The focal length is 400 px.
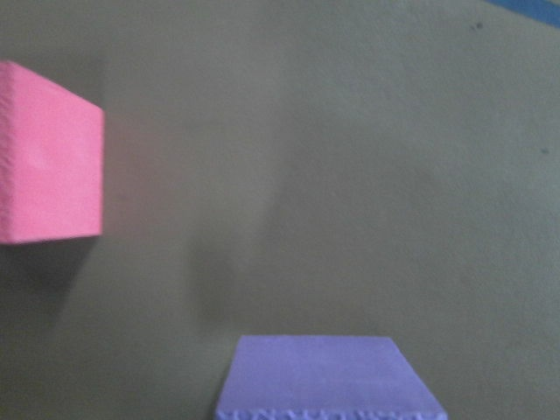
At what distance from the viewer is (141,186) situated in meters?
0.197

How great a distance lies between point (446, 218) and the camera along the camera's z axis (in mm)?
190

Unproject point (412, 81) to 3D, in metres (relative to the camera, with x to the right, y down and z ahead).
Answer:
(0.062, -0.060, 0.191)

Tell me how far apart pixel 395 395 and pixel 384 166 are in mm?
100

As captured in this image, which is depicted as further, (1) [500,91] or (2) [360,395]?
(1) [500,91]

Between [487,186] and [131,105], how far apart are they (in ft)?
0.573

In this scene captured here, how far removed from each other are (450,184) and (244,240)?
0.330 feet

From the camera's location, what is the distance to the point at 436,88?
0.190 metres

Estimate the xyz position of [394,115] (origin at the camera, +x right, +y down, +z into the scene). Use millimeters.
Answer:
(53, -44, 191)

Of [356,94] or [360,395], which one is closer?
[360,395]

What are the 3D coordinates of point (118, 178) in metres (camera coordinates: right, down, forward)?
(-0.080, -0.015, 0.198)

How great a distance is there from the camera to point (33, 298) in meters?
0.200

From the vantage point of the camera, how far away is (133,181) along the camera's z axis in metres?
0.198

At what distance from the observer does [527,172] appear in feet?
0.616

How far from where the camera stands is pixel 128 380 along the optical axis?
197 millimetres

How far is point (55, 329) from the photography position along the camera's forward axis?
0.199 metres

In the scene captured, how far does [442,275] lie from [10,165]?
0.181 m

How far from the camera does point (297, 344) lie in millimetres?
183

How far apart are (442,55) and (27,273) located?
0.745ft

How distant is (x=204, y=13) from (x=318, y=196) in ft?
0.343

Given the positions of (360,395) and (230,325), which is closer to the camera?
(360,395)
